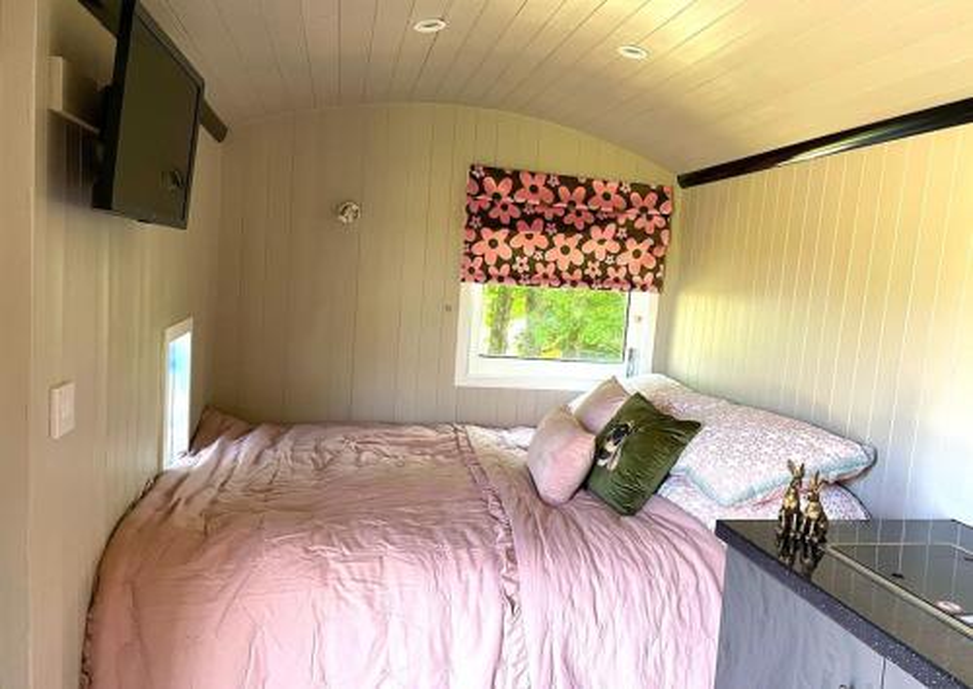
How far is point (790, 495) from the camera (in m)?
1.737
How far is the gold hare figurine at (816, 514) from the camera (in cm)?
171.9
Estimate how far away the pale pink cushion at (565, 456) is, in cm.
255.5
